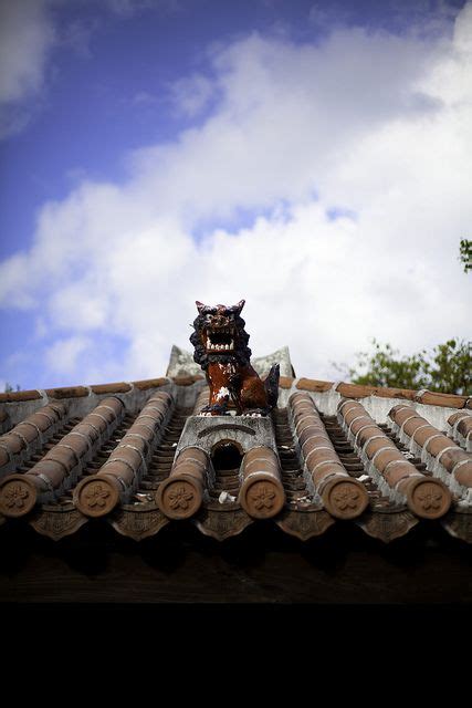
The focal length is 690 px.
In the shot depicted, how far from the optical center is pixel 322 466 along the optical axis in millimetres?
4637

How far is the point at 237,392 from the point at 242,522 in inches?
100

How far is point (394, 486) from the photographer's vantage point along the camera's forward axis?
14.1ft

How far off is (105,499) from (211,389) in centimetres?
251

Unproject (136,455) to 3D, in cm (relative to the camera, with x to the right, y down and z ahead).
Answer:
(-75, 76, 519)

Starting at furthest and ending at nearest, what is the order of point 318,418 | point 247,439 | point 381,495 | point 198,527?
point 318,418 > point 247,439 > point 381,495 > point 198,527

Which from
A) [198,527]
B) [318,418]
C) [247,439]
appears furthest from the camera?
[318,418]

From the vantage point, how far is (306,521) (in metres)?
3.71

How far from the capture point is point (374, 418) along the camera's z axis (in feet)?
23.6

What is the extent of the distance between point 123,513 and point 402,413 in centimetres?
361

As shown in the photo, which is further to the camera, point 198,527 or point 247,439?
point 247,439

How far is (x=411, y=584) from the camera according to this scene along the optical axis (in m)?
3.85

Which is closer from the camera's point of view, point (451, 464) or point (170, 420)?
point (451, 464)

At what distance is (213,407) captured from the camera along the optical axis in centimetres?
598

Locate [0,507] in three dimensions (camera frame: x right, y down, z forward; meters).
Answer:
(-1.30, 0.84, 3.79)

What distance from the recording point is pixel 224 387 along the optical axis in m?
6.17

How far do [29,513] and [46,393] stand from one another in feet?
12.4

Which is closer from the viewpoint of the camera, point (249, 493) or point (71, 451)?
point (249, 493)

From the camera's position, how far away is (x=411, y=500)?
368 centimetres

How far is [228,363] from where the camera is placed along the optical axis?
20.6ft

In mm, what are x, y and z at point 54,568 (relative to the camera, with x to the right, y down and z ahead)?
(-1045, 1233, 3971)

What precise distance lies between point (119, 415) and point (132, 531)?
3779 millimetres

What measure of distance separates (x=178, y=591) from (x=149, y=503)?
554mm
